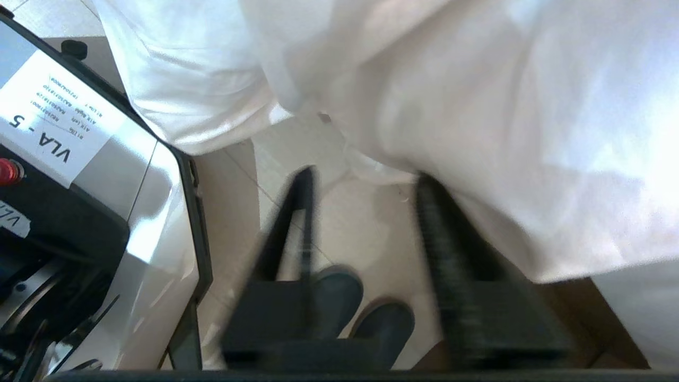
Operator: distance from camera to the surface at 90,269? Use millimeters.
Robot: 359 mm
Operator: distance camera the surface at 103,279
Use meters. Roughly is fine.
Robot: 0.37 m
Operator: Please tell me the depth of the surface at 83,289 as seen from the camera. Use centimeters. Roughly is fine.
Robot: 36 cm
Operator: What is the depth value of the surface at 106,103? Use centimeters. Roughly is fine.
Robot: 36 cm
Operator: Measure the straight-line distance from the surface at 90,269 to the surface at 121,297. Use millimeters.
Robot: 46 mm
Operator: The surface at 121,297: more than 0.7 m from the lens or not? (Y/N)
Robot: N
